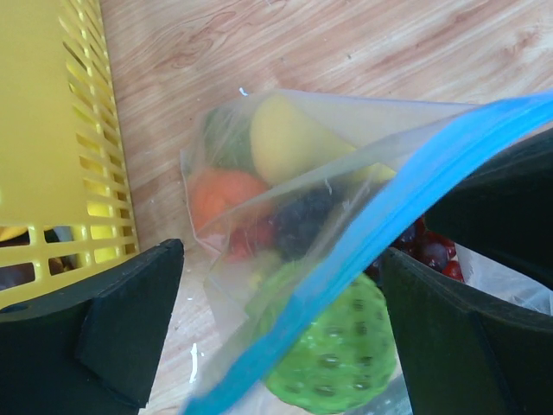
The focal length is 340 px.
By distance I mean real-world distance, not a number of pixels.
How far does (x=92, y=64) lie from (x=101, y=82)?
20mm

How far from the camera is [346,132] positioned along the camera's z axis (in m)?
0.32

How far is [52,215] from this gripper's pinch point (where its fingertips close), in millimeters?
110

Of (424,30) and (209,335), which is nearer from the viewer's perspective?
(209,335)

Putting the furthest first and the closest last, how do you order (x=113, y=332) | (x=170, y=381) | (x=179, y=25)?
(x=179, y=25) → (x=170, y=381) → (x=113, y=332)

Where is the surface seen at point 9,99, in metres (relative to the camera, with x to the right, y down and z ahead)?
(-0.114, -0.046, 0.140)

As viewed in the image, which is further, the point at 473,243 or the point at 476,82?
the point at 476,82

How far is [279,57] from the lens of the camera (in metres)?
0.33

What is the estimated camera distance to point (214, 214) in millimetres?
299

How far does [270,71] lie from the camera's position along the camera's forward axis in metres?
0.33

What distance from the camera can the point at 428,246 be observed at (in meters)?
0.23

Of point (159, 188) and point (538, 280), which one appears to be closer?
point (538, 280)

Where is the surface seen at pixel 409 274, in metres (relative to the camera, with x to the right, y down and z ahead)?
(0.044, 0.022, 0.116)

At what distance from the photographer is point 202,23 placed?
329 mm

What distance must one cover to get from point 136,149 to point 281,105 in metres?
0.14

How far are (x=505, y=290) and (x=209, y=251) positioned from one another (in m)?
0.28

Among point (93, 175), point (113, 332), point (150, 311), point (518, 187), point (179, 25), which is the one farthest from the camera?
point (179, 25)

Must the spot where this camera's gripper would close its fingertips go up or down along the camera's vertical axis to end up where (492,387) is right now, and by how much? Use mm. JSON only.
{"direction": "down", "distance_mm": 19}

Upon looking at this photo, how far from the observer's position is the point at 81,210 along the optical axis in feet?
0.63

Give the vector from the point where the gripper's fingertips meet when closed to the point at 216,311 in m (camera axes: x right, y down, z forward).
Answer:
(-0.058, 0.073, 0.154)

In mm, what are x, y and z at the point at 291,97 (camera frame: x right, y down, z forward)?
(9, -109, 326)

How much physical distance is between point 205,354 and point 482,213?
11.14 inches

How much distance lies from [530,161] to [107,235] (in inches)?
9.34

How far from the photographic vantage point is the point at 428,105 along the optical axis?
0.33 metres

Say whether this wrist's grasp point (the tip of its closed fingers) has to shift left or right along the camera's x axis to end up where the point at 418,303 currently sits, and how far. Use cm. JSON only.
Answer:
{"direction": "right", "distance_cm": 4.4}

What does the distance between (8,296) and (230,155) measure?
21.8 centimetres

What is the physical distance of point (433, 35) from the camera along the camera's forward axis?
339mm
